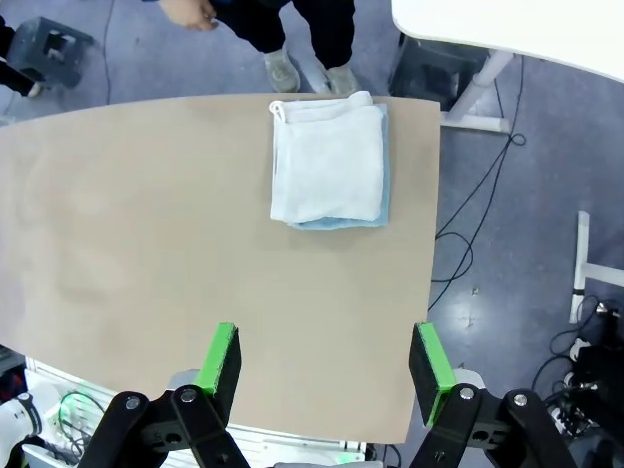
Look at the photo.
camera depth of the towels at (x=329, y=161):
525 mm
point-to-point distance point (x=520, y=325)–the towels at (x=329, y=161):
1315 mm
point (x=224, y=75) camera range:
1522 mm
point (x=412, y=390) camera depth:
565 mm
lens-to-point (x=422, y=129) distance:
559 mm
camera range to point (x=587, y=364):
1142 mm
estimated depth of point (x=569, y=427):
1192 mm
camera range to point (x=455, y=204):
1399 mm
